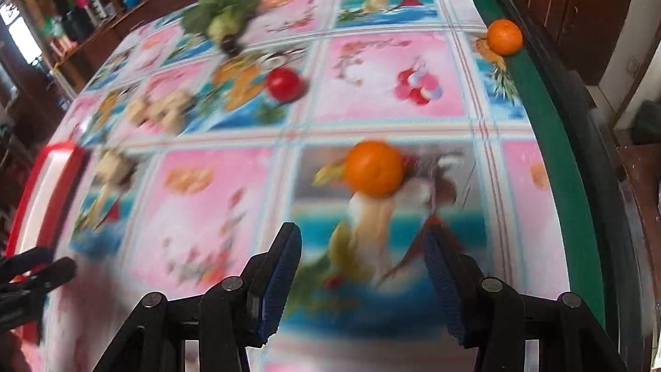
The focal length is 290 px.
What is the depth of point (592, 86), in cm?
114.5
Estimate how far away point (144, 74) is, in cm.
35.0
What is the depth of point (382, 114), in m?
0.214
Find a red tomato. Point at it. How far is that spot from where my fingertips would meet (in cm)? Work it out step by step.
Where the fingertips would meet: at (360, 233), depth ≈ 12.9 cm
Red tomato: at (285, 85), depth ≈ 22.3 cm
Ahead = object depth − fingertip depth = 22.3 − 12.9 = 9.4 cm
Right of the fingertips ≈ -6.1 cm
Down from the fingertips ≈ -9.3 cm
Straight-line distance = √(ahead² + right² + down²) = √(9.4² + (-6.1)² + (-9.3)²) = 14.6 cm
